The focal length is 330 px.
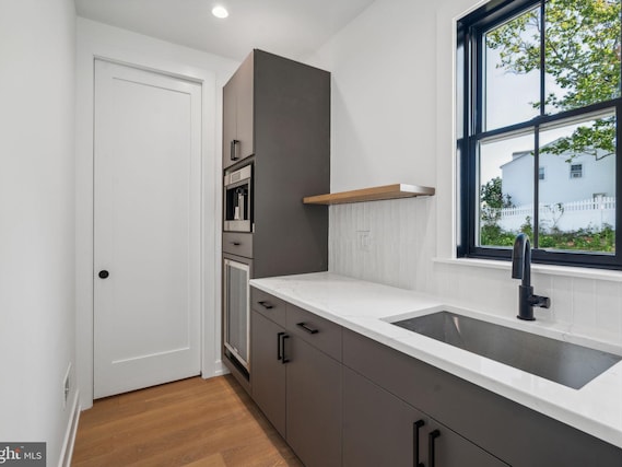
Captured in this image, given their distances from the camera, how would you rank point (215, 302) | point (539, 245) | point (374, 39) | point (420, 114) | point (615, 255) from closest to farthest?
point (615, 255) < point (539, 245) < point (420, 114) < point (374, 39) < point (215, 302)

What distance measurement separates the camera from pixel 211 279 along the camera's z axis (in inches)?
107

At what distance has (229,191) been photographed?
8.75ft

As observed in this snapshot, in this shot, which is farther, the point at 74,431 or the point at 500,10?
the point at 74,431

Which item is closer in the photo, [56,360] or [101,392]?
[56,360]

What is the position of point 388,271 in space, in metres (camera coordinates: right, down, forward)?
(0.47, 0.23, 1.99)

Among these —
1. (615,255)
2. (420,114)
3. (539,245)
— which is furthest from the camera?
(420,114)

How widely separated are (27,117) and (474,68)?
1890 millimetres

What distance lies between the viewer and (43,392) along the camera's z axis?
131 cm

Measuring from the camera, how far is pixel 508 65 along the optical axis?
1.53m

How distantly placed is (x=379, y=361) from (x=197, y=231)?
201 centimetres

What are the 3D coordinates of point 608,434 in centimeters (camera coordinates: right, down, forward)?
(54, 36, 59)

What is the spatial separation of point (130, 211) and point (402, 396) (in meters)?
2.26

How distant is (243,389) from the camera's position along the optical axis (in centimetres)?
250

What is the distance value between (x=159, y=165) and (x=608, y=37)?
2.64m

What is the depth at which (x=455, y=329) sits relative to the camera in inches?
56.3

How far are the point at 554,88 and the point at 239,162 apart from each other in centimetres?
184

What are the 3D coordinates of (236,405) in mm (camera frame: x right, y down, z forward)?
(-504, 1168, 2285)

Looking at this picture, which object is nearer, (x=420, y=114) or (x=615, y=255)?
(x=615, y=255)

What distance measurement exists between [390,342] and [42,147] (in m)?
1.50

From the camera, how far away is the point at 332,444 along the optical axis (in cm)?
136

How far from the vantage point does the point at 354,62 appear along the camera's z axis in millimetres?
2277

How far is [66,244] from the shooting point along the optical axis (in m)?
1.89
